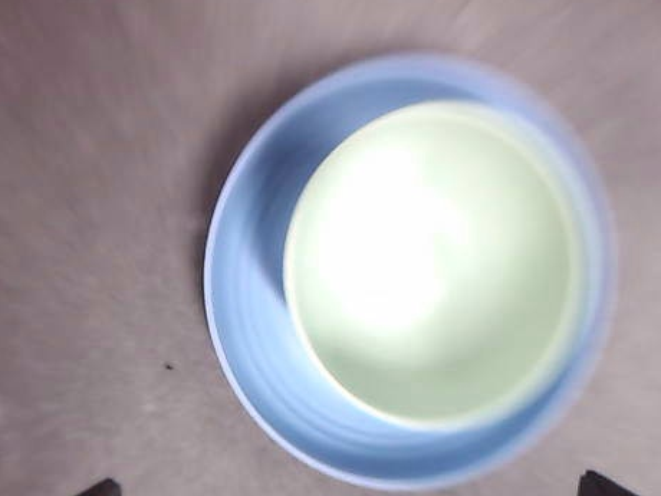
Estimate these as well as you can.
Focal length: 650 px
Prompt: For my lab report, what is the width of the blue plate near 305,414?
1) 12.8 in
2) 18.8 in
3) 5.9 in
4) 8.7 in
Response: 4) 8.7 in

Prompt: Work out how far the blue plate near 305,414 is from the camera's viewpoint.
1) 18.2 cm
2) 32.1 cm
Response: 2) 32.1 cm

